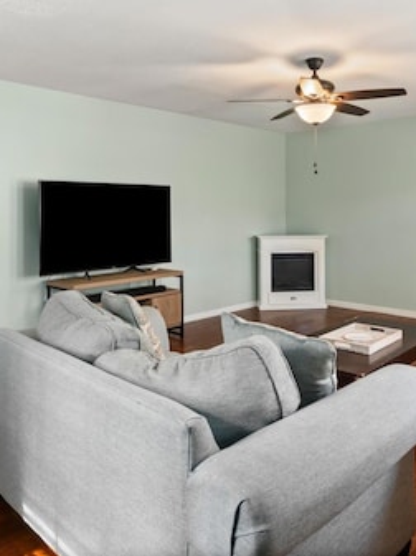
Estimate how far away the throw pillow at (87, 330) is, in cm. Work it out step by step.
Edge pixels: (42, 306), (139, 349)
Physical size ~ 40.7 cm
Size in the image = sqrt((139 - 42)**2 + (349 - 306)**2) = 106 px
Focal length ~ 490 px
Depth = focal length * physical size / size in the image = 490 * 40.7 / 106 = 188.1 cm
